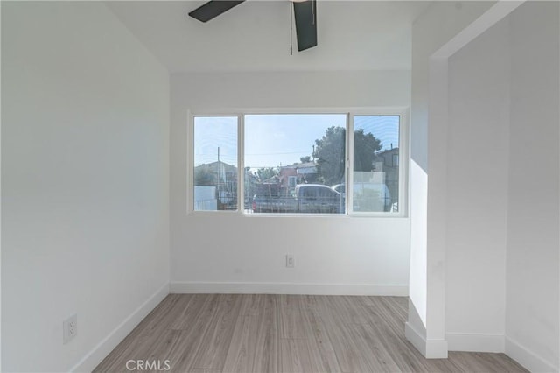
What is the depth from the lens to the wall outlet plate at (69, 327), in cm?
138.7
